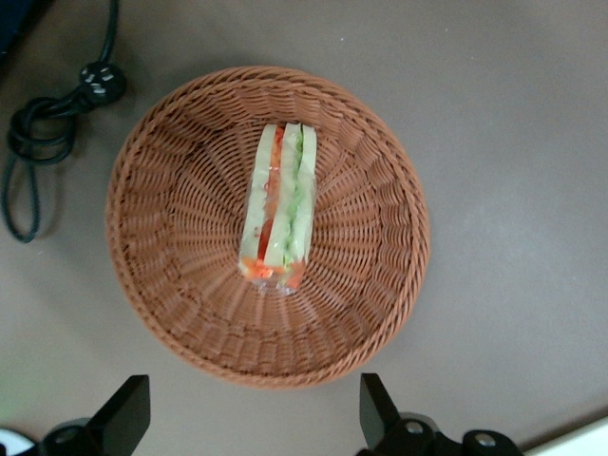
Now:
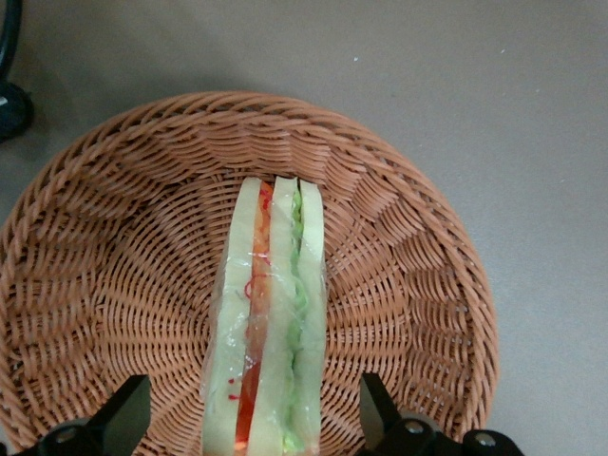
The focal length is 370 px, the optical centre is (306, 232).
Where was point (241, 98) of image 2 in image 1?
[263, 70]
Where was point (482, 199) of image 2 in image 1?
[432, 138]
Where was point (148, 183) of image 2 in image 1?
[203, 129]
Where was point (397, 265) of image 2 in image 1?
[370, 184]
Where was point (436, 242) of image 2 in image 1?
[388, 162]
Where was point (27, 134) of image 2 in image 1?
[122, 99]
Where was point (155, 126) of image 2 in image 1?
[209, 90]
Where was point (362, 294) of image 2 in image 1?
[345, 204]
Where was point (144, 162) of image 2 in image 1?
[201, 114]
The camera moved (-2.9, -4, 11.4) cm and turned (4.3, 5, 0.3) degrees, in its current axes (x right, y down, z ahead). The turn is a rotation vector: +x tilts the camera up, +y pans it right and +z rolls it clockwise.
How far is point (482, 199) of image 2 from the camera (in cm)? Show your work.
Same point in image 1: (432, 138)
Lens distortion: small
Without the rotation = (432, 138) rotated by (-4.3, -5, -0.3) degrees = (395, 168)
Parallax in x = 395 - 482 = -87 px
Pixels from centre = 395 - 306 = 89 px
Depth = (focal length * move right - pixels from centre * move ahead) / parallax = (370 * (-2.9) - 89 * 11.4) / (-87) = (-1073 - 1014.6) / (-87) = -2087.6 / (-87) = 24.0 cm
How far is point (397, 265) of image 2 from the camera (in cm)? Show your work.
Same point in image 1: (370, 184)
Lens distortion: small
Without the rotation = (370, 184) rotated by (-4.3, -5, -0.3) degrees = (337, 212)
Parallax in x = 337 - 397 = -60 px
Pixels from centre = 337 - 306 = 31 px
Depth = (focal length * move right - pixels from centre * move ahead) / parallax = (370 * (-2.9) - 31 * 11.4) / (-60) = (-1073 - 353.4) / (-60) = -1426.4 / (-60) = 23.8 cm
